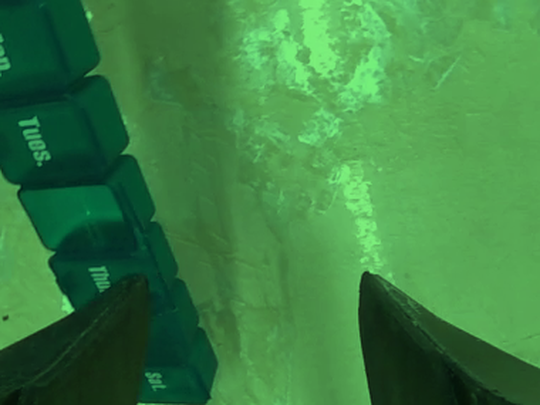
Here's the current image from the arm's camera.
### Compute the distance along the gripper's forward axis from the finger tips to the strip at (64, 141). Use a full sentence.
Along where the gripper points, the separation between its tips and the strip at (64, 141) is 4.3cm.

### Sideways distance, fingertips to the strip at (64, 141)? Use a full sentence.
Laterally, the strip at (64, 141) lies away from the gripper tips by 5.7cm to the left.

